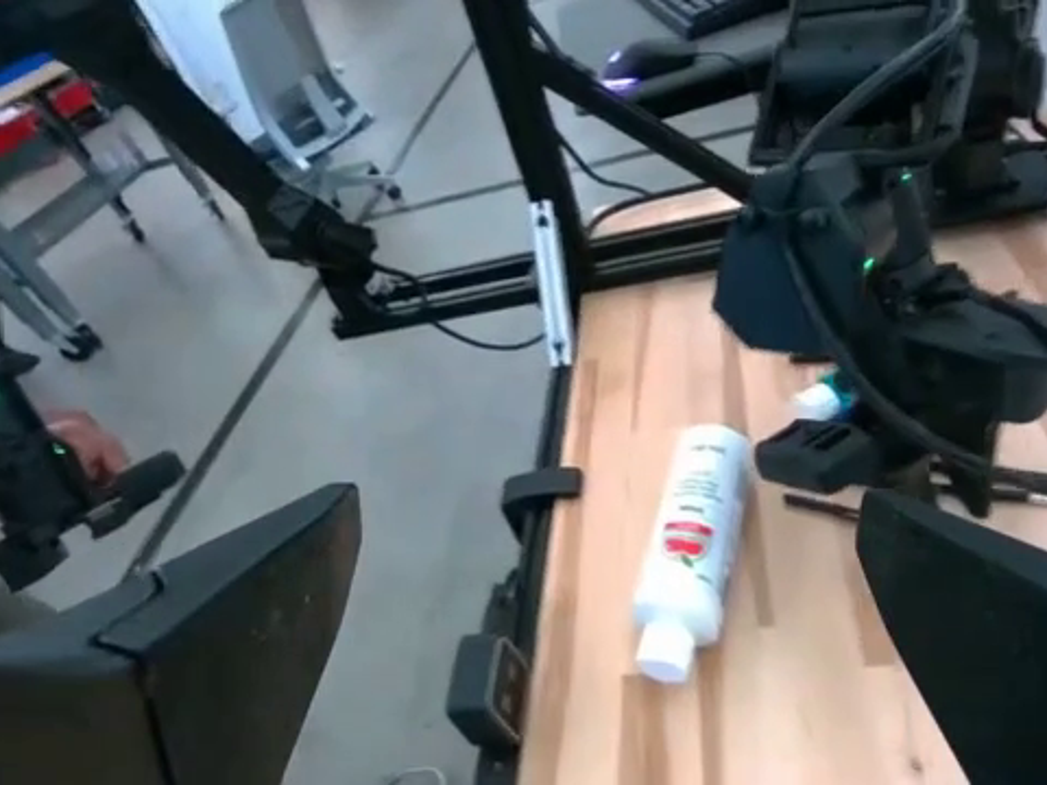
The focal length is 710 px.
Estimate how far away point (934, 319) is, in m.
0.317
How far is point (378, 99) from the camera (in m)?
3.929
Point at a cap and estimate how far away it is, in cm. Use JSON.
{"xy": [668, 642], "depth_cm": 37.1}
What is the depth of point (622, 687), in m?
0.399
